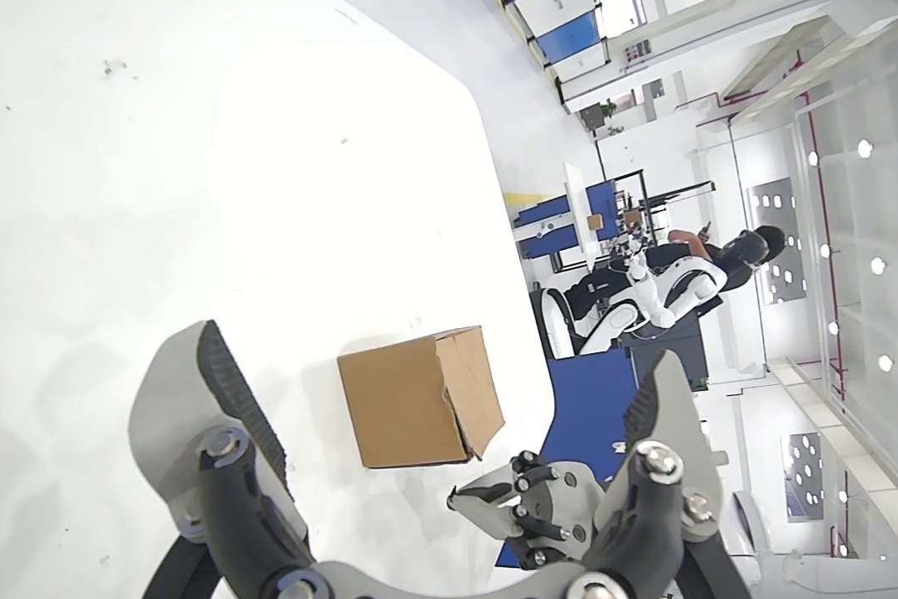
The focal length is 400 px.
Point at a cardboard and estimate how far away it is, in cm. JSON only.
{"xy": [424, 397], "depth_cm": 25.7}
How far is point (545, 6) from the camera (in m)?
4.282
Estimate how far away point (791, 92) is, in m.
5.083
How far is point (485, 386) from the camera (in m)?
0.299
